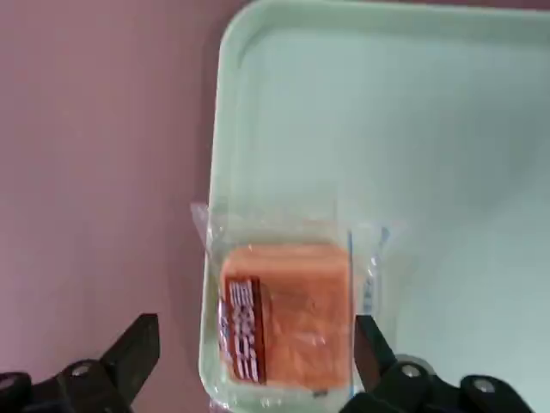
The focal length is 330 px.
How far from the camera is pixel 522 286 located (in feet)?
0.670

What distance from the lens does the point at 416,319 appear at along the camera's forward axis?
21.2 cm

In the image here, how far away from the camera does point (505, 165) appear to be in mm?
197

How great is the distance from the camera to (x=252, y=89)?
203 millimetres

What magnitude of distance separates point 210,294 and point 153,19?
0.177 m

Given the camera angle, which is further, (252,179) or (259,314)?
(252,179)

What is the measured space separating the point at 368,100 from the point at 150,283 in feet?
0.604

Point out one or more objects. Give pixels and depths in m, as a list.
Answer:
- bread pack (288, 314): 0.171 m

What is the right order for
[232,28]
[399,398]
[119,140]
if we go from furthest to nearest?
[119,140] → [232,28] → [399,398]

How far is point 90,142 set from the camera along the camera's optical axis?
21.9cm

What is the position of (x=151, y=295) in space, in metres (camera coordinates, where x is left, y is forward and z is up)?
(0.085, 0.228, -0.058)

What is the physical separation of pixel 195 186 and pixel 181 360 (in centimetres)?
12.2

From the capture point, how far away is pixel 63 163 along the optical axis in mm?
222

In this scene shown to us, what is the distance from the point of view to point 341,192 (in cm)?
20.6

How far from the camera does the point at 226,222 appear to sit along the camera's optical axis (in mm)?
215

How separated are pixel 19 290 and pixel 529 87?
0.357 metres

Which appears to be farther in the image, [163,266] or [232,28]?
[163,266]

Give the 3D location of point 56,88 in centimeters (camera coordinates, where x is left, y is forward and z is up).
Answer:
(14.4, 21.7, 8.1)
